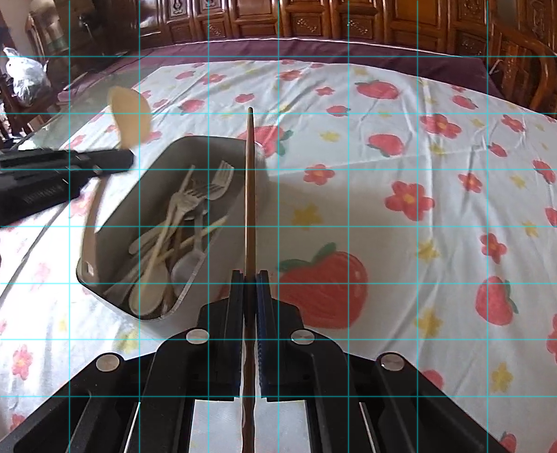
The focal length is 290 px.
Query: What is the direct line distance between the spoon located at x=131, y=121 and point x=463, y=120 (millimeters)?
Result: A straight line from the spoon located at x=131, y=121 to point x=463, y=120 would be 472 mm long.
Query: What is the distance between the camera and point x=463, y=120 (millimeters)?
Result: Point x=463, y=120 has a depth from the camera of 380 mm.
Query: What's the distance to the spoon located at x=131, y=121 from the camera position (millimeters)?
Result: The photo places the spoon located at x=131, y=121 at a depth of 198 mm.
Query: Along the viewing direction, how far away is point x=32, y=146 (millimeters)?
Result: The scene depth at point x=32, y=146 is 538 mm.
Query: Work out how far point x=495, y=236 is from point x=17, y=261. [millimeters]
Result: The distance of point x=495, y=236 from point x=17, y=261 is about 620 mm.
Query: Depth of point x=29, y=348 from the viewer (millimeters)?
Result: The photo places point x=29, y=348 at a depth of 212 mm.
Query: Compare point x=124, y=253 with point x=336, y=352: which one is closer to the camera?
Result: Comparing point x=124, y=253 with point x=336, y=352, the nearer to the camera is point x=336, y=352.
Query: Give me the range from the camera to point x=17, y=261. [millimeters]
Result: The camera is separated from point x=17, y=261 by 292 mm.
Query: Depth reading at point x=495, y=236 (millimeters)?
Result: The camera is separated from point x=495, y=236 by 248 mm.
